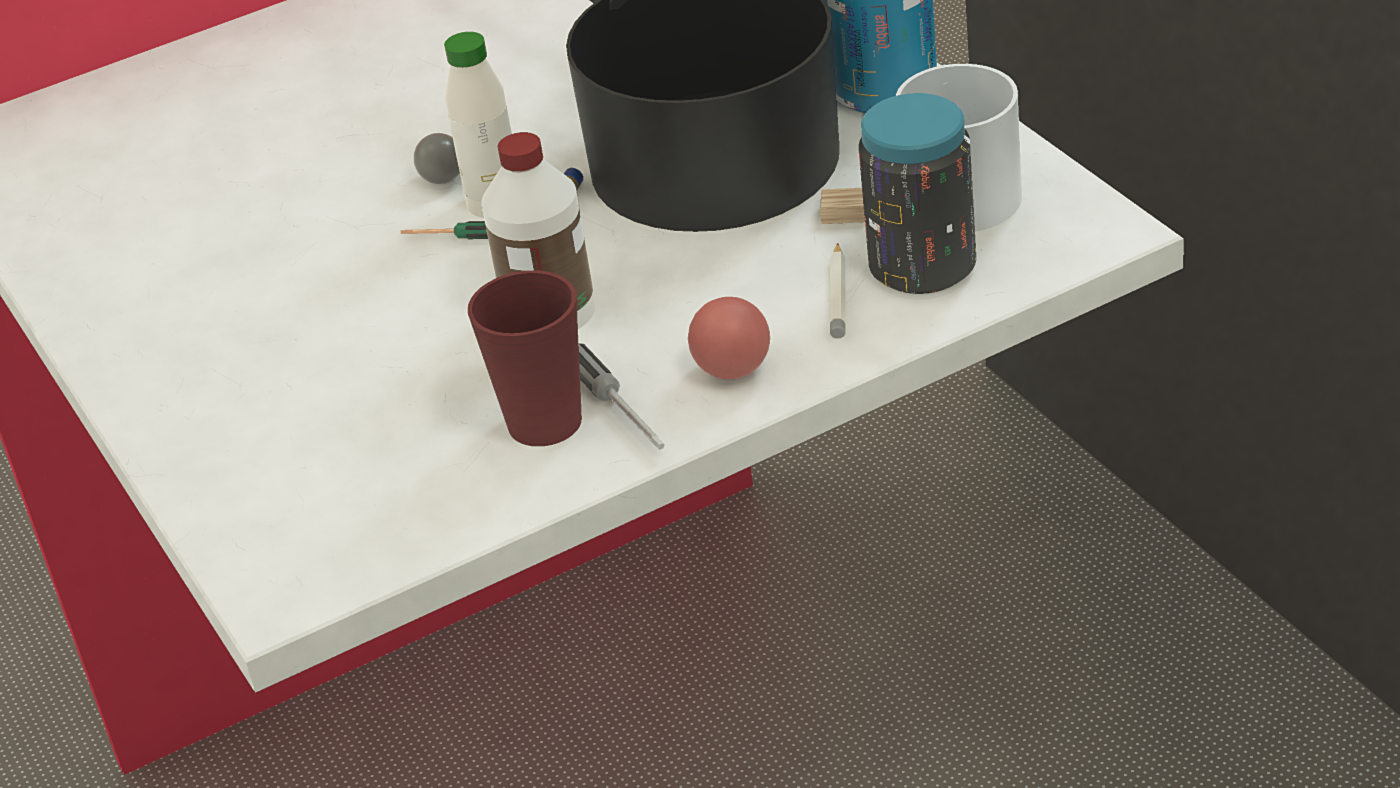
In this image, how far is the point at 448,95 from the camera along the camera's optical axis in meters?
1.913

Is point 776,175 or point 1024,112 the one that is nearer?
point 776,175

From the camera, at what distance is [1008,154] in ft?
6.095

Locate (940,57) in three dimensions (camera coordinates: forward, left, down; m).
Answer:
(3.551, -0.332, -0.464)

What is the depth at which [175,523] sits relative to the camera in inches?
67.72

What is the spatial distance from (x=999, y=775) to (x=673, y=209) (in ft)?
2.730

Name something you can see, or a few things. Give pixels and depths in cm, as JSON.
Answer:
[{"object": "pencil", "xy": [837, 293], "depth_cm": 182.3}]

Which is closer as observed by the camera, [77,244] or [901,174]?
[901,174]

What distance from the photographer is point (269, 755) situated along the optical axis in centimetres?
262.9

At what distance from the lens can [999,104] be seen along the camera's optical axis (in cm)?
189.4

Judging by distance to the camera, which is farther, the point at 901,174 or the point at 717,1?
the point at 717,1

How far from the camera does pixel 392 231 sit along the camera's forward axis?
1.968 metres

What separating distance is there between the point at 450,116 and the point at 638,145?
5.84 inches

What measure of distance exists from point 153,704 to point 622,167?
978mm

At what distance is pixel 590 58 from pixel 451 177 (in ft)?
0.466

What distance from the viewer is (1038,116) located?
266.3 cm

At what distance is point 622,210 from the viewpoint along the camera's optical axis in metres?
1.944

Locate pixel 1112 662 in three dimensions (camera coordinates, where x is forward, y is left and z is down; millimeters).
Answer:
(2598, -416, 271)
